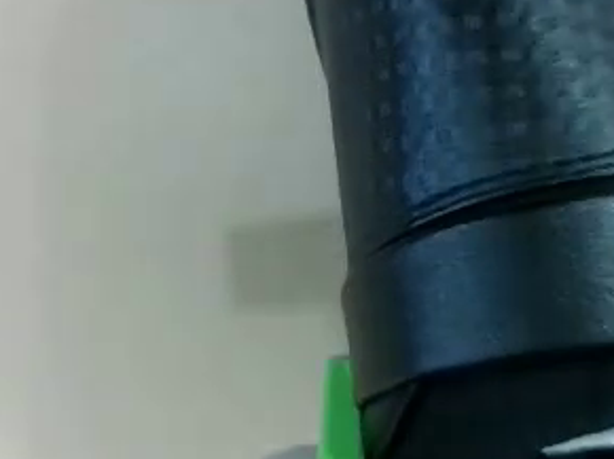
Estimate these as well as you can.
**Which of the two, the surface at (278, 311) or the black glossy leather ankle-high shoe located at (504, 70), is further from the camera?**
The surface at (278, 311) is farther.

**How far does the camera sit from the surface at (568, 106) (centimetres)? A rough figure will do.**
Maybe 11cm.

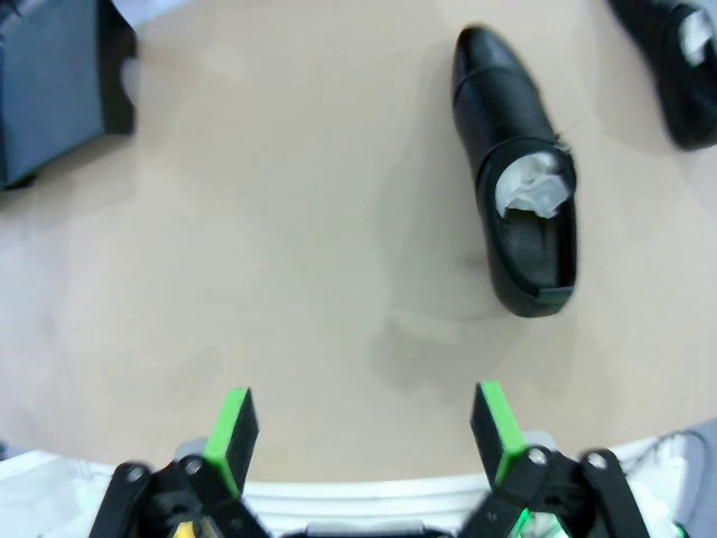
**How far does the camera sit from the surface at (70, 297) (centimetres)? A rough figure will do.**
Maybe 44cm.

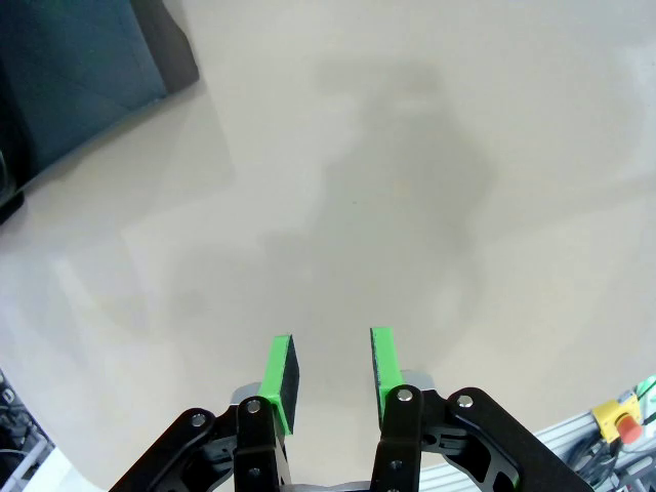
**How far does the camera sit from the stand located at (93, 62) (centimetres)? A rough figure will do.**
Maybe 17cm.

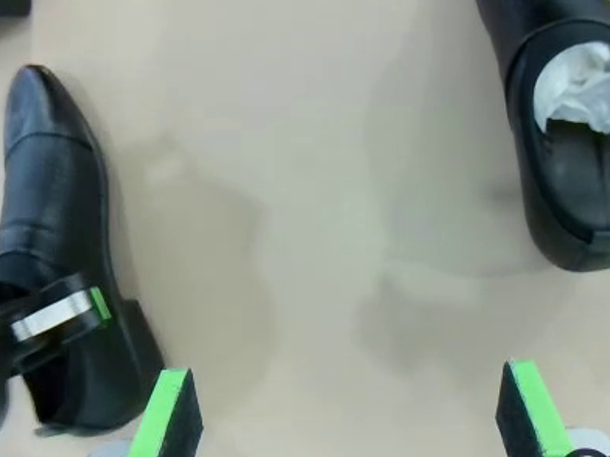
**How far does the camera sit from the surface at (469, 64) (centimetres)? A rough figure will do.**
Maybe 35cm.

